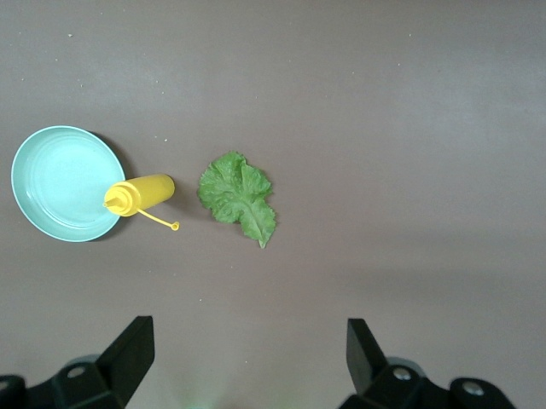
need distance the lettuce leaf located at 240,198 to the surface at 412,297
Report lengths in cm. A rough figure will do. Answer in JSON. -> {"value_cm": 35}
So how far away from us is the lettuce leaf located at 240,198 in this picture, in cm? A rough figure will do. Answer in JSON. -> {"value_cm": 56}
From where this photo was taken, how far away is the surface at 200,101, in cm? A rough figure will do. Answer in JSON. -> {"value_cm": 54}
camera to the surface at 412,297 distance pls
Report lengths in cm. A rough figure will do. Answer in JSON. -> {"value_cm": 59}
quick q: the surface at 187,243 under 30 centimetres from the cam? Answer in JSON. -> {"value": false}
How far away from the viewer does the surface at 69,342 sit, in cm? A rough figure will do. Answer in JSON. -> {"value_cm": 64}
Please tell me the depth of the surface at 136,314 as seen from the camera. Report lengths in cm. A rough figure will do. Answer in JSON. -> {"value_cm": 62}
